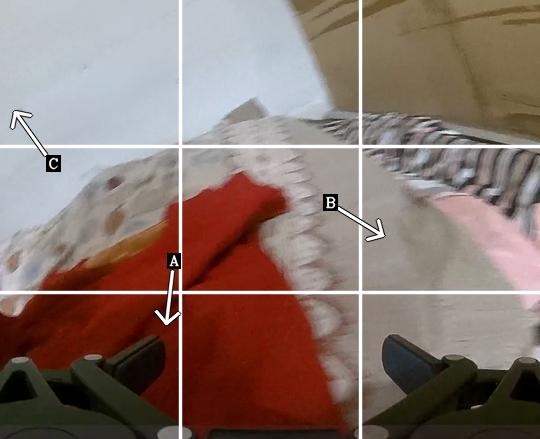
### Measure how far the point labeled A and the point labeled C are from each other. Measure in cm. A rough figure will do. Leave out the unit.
167

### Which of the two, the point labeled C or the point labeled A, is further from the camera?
point labeled C

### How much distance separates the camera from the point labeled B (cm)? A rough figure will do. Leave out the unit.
29

